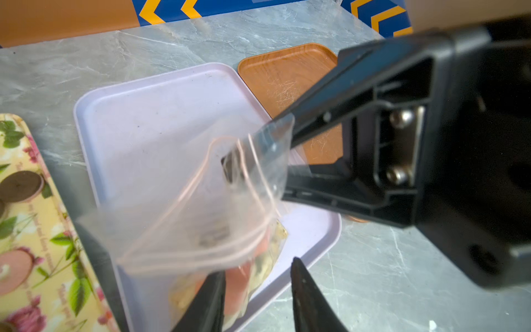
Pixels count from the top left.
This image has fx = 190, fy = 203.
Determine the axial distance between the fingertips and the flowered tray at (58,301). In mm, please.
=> Roughly 25 mm.
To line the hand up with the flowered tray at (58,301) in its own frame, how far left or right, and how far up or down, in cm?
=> 16.4 cm left and 7.4 cm down.
